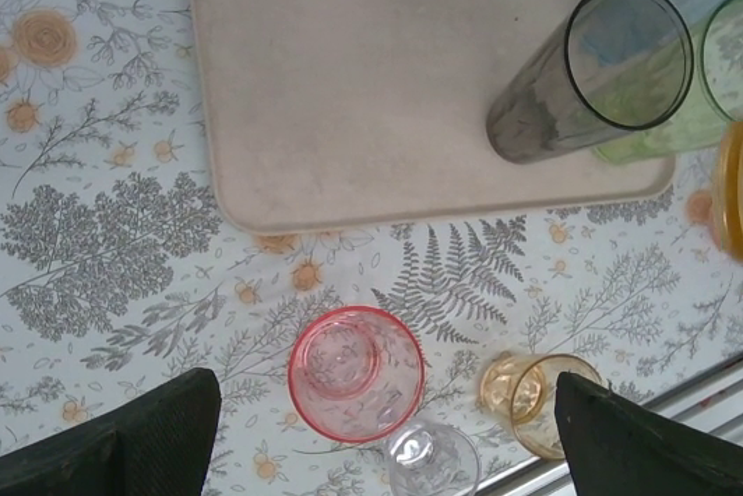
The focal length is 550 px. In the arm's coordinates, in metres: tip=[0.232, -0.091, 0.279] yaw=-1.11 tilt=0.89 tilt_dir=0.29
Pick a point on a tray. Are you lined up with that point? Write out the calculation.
Tray: at (349, 87)
Where the gripper would land if it went straight down: (316, 340)
Error right in the image ≈ 0.024 m
Error up in the image ≈ 0.191 m
Image right, in the arm's axes = (cos(yaw), sin(yaw)) = (cos(-1.11), sin(-1.11)) = (0.445, -0.896)
Image up, in the arm's axes = (-sin(yaw), cos(yaw)) = (0.896, 0.445)
Move = error right × image right + error up × image up = 0.024 × (0.445, -0.896) + 0.191 × (0.896, 0.445) = (0.182, 0.063) m
Goal = tip + move = (0.232, -0.091) + (0.182, 0.063) = (0.414, -0.028) m
Length of the move = √(0.182² + 0.063²) = 0.193 m
Lined up (within 0.02 m)? 0.193 ≥ 0.02, so no
